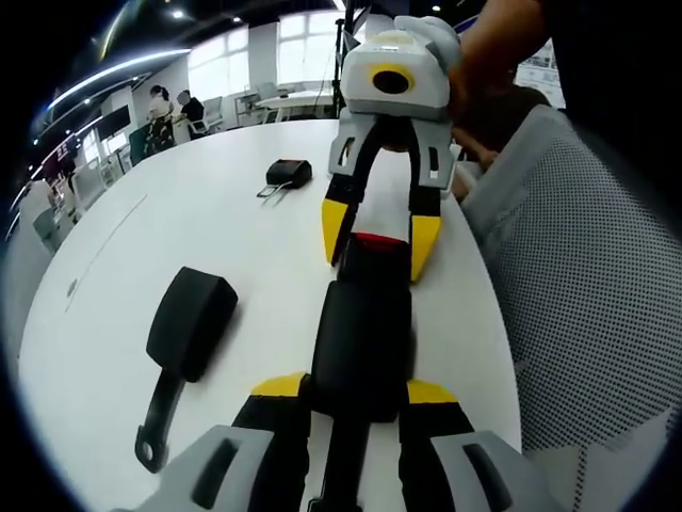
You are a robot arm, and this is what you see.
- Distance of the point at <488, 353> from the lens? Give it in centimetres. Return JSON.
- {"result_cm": 13.1}
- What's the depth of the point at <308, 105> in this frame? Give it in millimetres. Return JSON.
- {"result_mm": 1505}
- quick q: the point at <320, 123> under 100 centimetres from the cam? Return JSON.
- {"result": true}
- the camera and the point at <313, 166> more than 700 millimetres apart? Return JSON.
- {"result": false}
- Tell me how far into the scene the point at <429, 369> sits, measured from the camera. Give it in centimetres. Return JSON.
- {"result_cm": 12.6}
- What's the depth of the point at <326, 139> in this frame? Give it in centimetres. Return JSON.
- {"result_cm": 40.1}
